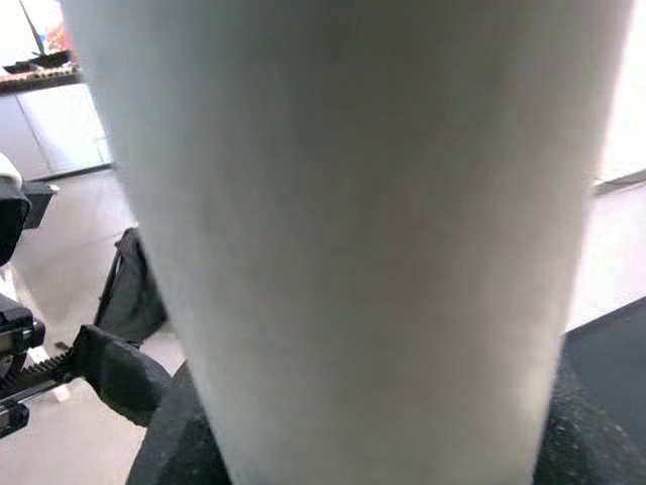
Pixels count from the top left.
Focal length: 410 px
For the point at 142,418 versus the point at 497,391, the deeper object is the point at 142,418.
The image puts the leg at 354,203 at a depth of 0.042 m.
The real-world distance between the leg at 354,203 and the point at 229,203 is approximately 0.013 m.
